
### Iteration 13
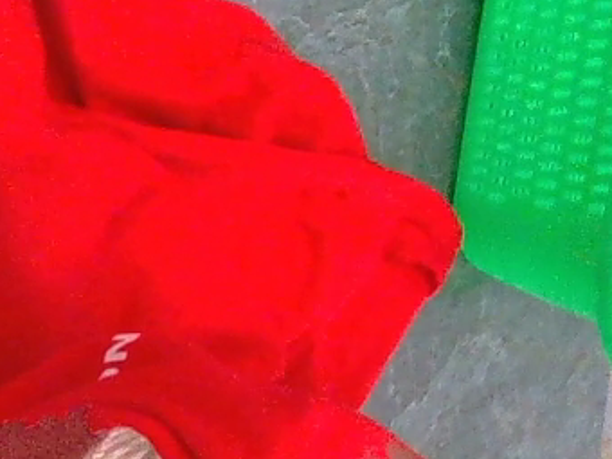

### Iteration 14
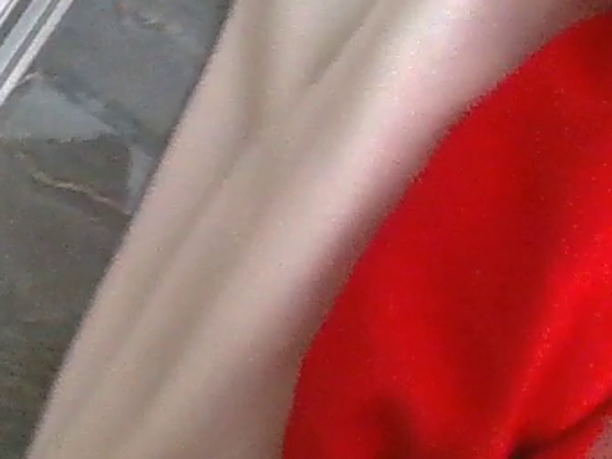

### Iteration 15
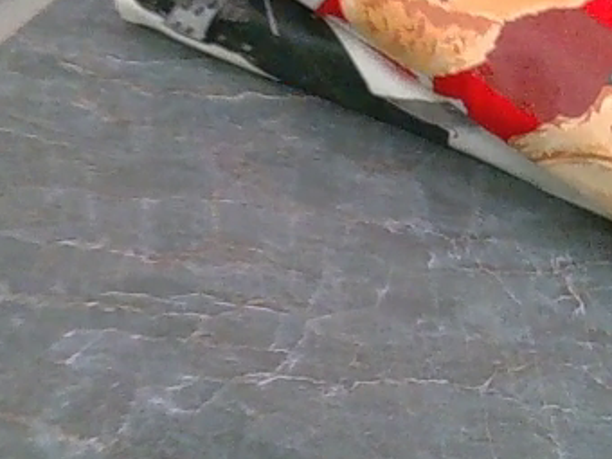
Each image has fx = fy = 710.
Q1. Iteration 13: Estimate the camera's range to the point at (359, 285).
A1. It's 0.276 metres away.

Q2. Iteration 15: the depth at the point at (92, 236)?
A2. Estimated at 0.215 metres.

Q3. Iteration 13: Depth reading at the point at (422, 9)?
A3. 0.313 metres.

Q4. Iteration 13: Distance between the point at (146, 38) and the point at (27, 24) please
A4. Estimated: 0.038 metres.

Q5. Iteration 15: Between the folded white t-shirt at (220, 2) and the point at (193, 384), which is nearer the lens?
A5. The point at (193, 384) is closer.

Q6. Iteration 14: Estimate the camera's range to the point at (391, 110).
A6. 0.095 metres or so.

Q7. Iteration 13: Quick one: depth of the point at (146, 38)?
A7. Around 0.202 metres.

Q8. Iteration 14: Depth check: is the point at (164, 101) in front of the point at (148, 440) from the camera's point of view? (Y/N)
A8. N.

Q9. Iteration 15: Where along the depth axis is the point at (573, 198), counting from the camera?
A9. Somewhere near 0.247 metres.

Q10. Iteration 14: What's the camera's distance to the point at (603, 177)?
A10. It's roughly 0.088 metres from the lens.

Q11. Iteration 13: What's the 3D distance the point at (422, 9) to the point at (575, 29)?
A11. Somewhere around 0.063 metres.

